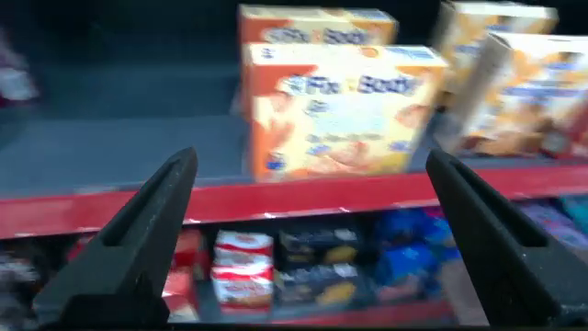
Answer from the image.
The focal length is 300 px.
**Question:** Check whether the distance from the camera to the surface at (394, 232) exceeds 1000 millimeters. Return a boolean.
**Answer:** False

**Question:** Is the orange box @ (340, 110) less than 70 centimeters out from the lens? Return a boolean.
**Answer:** True

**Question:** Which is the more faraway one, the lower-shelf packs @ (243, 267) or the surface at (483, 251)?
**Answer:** The lower-shelf packs @ (243, 267).

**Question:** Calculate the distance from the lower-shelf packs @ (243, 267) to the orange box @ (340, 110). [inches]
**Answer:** 15.5 inches.

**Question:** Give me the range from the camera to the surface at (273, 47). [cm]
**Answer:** 25.7 centimeters.

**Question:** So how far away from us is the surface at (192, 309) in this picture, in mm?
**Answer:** 602 millimeters.

